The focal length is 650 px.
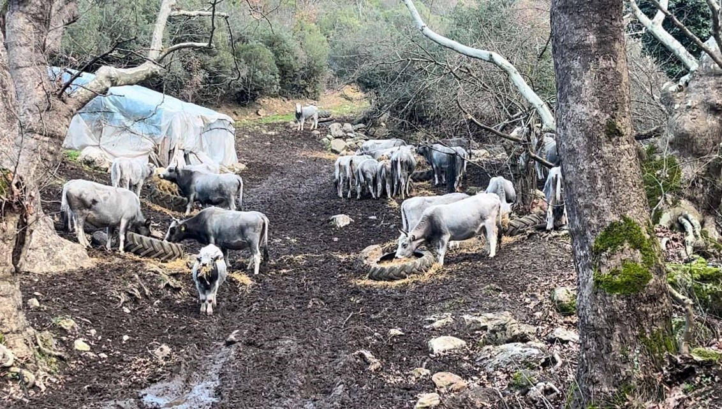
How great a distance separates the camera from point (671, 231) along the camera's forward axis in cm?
932

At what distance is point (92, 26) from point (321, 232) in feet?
46.9

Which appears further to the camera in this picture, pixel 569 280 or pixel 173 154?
pixel 173 154

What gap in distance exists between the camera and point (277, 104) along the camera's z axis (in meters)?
35.8

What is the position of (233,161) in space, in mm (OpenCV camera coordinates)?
(-4358, -1478, 22062)

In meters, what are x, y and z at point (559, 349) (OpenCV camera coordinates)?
(1.98, 1.45, 6.45)

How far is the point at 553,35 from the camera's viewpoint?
14.8 ft

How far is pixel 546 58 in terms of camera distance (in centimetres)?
1641

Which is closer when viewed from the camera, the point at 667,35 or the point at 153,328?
the point at 153,328

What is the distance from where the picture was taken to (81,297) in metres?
8.31

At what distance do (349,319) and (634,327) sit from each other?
5047 mm

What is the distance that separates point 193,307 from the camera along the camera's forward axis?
9.15 metres

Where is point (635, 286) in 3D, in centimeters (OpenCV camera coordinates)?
(177, 53, 418)

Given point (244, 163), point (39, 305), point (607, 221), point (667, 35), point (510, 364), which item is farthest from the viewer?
point (244, 163)

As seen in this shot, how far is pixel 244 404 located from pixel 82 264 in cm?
465

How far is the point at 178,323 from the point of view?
27.8 feet

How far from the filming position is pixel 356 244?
1353cm

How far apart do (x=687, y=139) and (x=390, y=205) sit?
8.84m

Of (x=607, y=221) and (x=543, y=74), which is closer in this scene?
(x=607, y=221)

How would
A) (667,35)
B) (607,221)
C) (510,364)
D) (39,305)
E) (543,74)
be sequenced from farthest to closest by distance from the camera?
1. (543,74)
2. (667,35)
3. (39,305)
4. (510,364)
5. (607,221)

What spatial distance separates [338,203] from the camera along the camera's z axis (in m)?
17.7

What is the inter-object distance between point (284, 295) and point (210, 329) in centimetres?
179

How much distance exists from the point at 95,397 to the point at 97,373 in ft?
2.03
